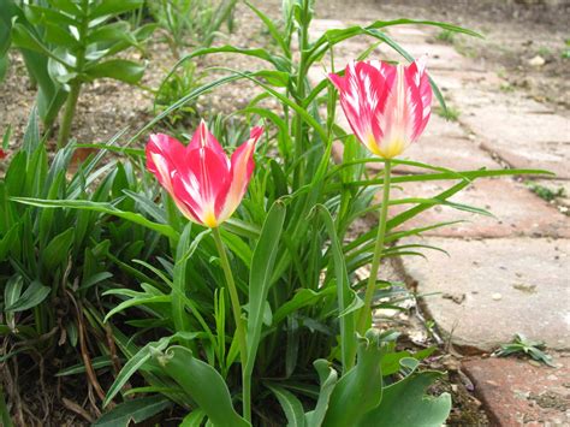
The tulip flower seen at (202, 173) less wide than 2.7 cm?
no

